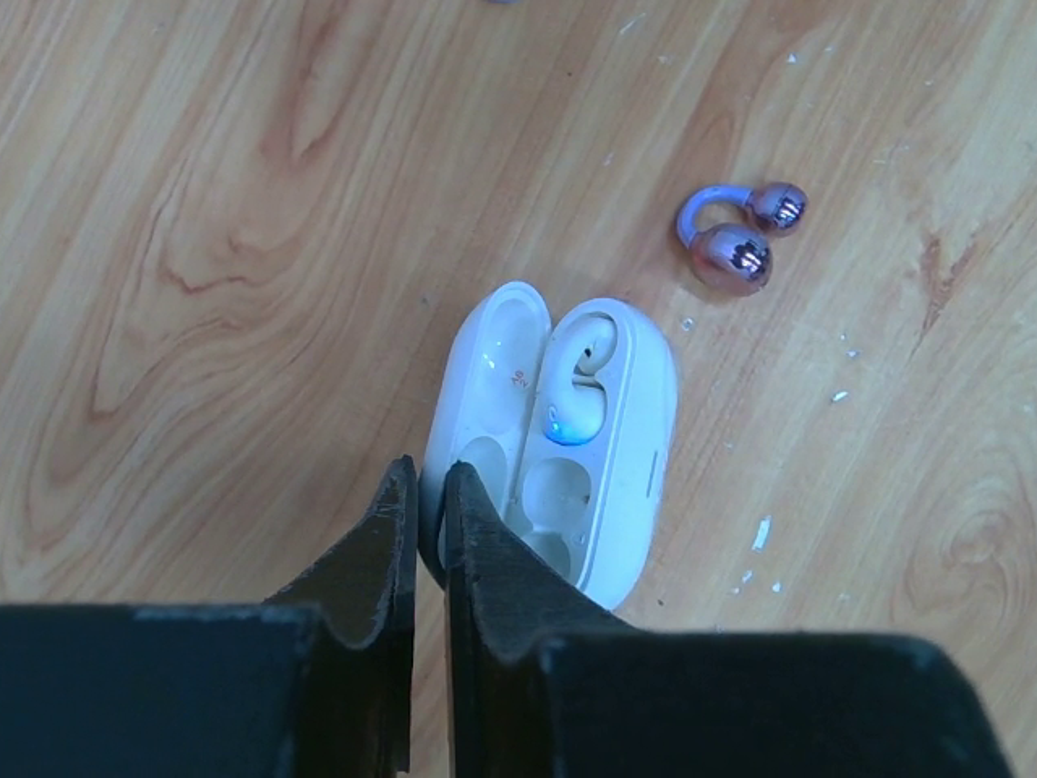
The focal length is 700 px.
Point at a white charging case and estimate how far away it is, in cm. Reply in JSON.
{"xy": [626, 436], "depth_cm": 13.8}
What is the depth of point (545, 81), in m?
0.173
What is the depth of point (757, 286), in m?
0.158
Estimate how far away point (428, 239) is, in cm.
17.6
